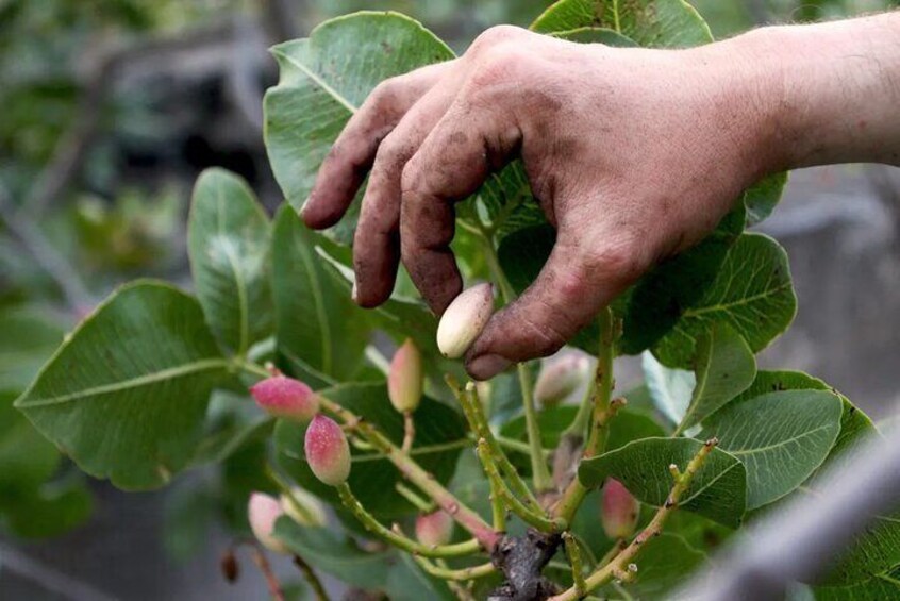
true width of the unripe pistachio located at (405, 378): 1.1 cm
the unripe pistachio located at (405, 378) longest visible dimension: 2.2 cm
the green leaf located at (335, 90) depth: 55.4 cm
